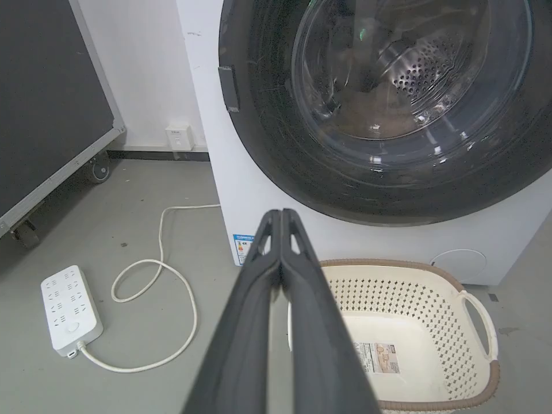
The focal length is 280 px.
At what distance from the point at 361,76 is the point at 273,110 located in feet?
0.481

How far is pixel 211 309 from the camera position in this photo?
2.170 feet

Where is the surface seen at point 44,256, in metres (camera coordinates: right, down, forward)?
(-0.698, 0.150, 0.850)

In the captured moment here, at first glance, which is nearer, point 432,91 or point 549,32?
point 549,32

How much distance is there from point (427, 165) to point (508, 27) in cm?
20.4

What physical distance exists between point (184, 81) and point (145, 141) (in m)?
0.351

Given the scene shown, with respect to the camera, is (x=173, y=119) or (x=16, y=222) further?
(x=173, y=119)

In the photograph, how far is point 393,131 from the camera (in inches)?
18.40

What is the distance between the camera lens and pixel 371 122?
1.530 feet

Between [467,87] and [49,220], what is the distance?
125.3cm

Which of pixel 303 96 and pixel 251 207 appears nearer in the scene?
pixel 303 96

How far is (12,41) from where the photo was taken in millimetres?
699

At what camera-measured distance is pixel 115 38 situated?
950 millimetres

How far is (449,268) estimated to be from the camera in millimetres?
596

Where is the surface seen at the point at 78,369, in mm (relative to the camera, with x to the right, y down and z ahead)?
(-409, 337, 584)

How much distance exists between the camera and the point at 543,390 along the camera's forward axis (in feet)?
1.550

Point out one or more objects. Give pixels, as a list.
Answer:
- white cable (160, 233)

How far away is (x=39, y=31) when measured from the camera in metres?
0.768
